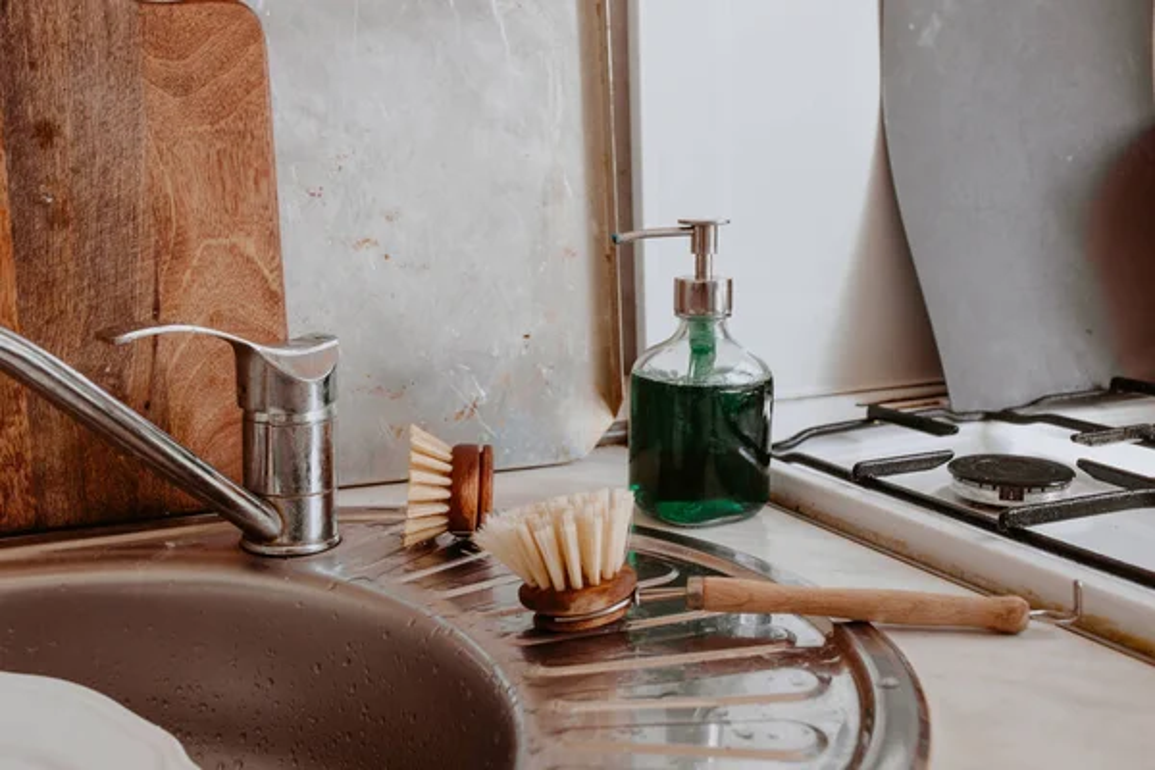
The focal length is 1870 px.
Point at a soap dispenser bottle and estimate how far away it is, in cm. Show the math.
Position in the image: (699, 401)
Opposite edges: (692, 220), (703, 524)
Size in the image = sqrt((703 - 692)^2 + (524 - 220)^2) = 304 px
True size ≈ 17.4 cm
Distance = focal length * true size / size in the image = 1870 * 17.4 / 304 = 107.0 cm
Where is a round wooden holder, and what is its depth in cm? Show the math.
Position in the image: (580, 603)
Opposite edges: (526, 607), (632, 595)
Size in the image = sqrt((632 - 526)^2 + (607 - 595)^2) = 107 px
True size ≈ 5.3 cm
Distance = focal length * true size / size in the image = 1870 * 5.3 / 107 = 92.6 cm
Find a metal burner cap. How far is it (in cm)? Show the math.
Position in the image: (1009, 478)
Opposite edges: (951, 474), (1073, 480)
Size in the image = sqrt((1073 - 951)^2 + (480 - 474)^2) = 122 px
True size ≈ 7.0 cm
Distance = focal length * true size / size in the image = 1870 * 7.0 / 122 = 107.3 cm
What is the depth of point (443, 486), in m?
1.04
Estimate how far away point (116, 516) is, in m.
1.08
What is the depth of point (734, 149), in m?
1.27
